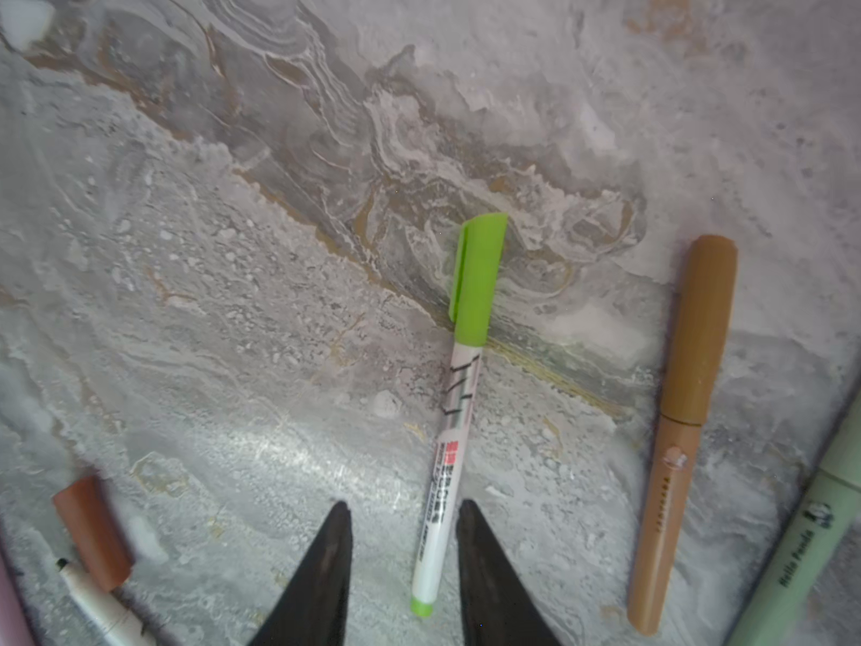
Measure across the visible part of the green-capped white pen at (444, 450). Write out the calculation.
Actual size ≈ 14.7 cm
Opposite edges: (416, 614), (485, 214)
Apparent size = sqrt((485 - 416)^2 + (614 - 214)^2) = 406 px
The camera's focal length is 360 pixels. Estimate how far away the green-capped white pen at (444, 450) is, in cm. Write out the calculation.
Distance from the camera = focal length * actual size / apparent size = 360 * 14.7 / 406 = 13.0 cm
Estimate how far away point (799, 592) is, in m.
0.131
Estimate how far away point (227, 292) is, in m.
0.133
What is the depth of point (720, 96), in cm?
12.0
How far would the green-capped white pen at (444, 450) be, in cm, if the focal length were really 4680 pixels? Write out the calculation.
Distance from the camera = focal length * actual size / apparent size = 4680 * 14.7 / 406 = 169.4 cm
